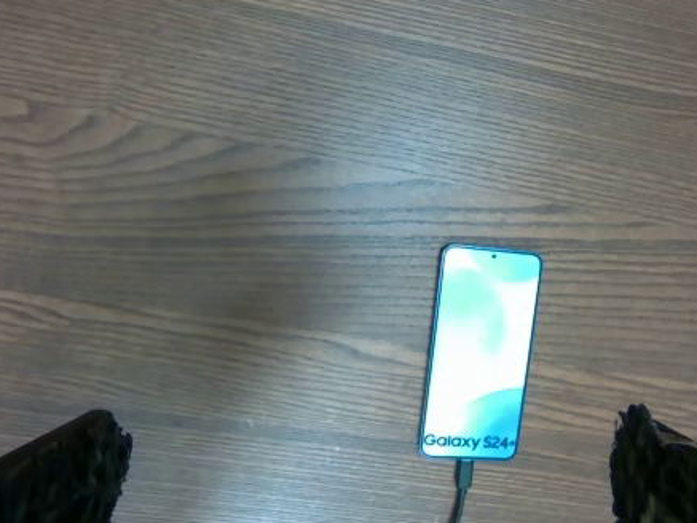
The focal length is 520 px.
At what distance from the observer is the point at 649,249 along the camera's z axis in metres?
0.386

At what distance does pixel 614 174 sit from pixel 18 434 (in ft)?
1.512

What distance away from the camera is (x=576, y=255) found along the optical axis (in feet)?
1.252

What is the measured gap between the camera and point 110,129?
34.4 centimetres

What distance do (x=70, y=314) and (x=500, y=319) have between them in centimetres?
29.6

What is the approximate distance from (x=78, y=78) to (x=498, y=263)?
306 millimetres

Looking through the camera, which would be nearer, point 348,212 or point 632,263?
point 348,212

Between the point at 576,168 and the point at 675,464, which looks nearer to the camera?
the point at 675,464

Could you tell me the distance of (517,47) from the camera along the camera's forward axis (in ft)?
1.184

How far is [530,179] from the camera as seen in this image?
1.221 ft

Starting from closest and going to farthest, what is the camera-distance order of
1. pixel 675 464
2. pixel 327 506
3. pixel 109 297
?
pixel 675 464
pixel 109 297
pixel 327 506

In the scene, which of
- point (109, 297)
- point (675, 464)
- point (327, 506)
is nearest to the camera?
point (675, 464)

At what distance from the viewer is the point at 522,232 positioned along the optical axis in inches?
14.80

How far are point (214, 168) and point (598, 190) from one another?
0.278 meters

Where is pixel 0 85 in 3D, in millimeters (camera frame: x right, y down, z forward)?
(-220, -112, 336)

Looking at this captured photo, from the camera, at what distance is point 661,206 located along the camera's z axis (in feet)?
1.258

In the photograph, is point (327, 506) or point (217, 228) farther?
point (327, 506)

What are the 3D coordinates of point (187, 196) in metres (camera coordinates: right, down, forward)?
(-0.108, -0.043, 0.353)

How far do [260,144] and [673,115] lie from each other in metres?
0.308

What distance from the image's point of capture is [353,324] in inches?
14.65

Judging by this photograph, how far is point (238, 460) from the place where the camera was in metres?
0.376

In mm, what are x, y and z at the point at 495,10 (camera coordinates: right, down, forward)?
(103, -177, 357)

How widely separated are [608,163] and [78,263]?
38.1cm
